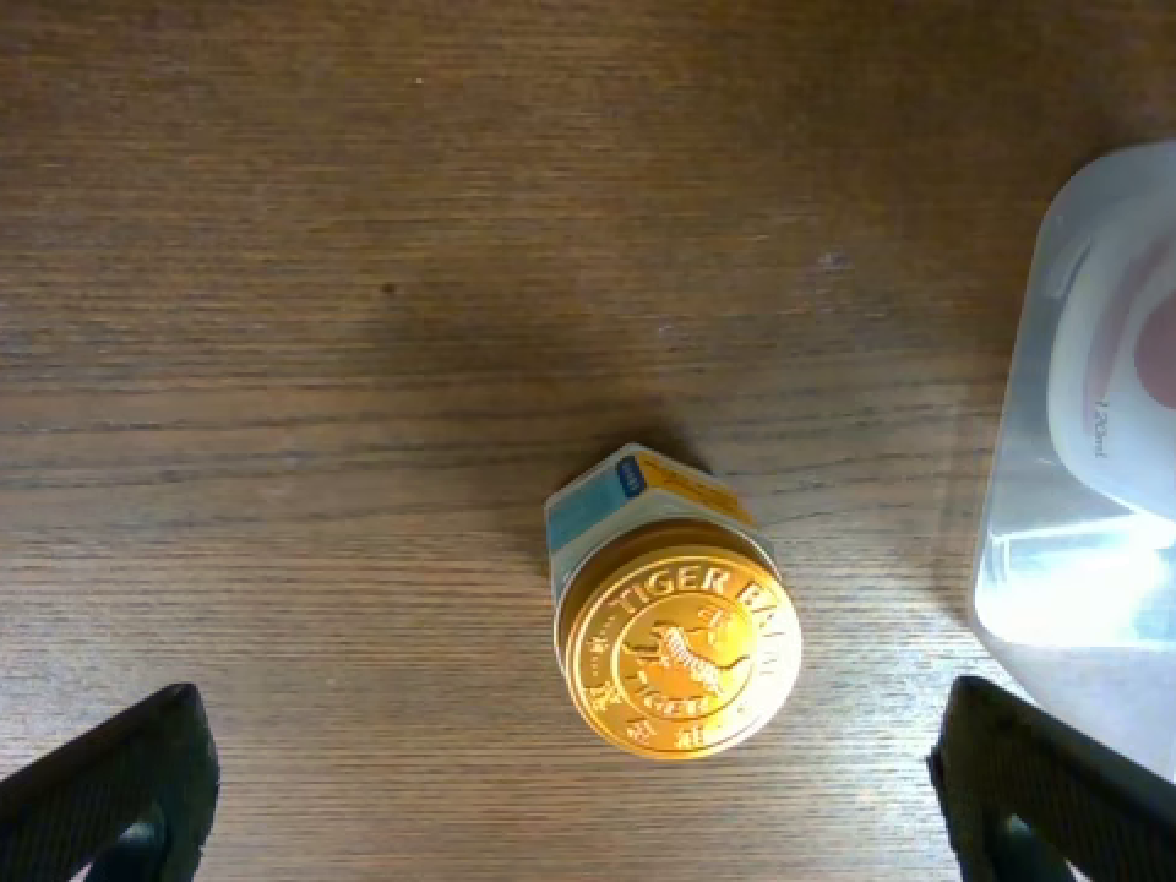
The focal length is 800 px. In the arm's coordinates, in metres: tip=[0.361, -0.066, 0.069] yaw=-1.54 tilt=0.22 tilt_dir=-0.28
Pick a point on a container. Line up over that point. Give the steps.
Container: pixel (674, 621)
Where the gripper would land: (565, 606)
Gap right in the image ≈ 0.017 m
Gap up in the image ≈ -0.001 m
Image right, in the arm's axes = (cos(yaw), sin(yaw)) = (cos(-1.54), sin(-1.54)) = (0.031, -1.000)
Image up, in the arm's axes = (-sin(yaw), cos(yaw)) = (1.000, 0.031)
Move = gap right · image right + gap up · image up = 0.017 · (0.031, -1.000) + (-0.001) · (1.000, 0.031) = (0.000, -0.017) m
Target = tip + move = (0.361, -0.066) + (0.000, -0.017) = (0.361, -0.083) m
Length of the move = √(0.000² + (-0.017)²) = 0.017 m
Lined up to begin with (within 0.02 m)? 0.017 < 0.02, so yes
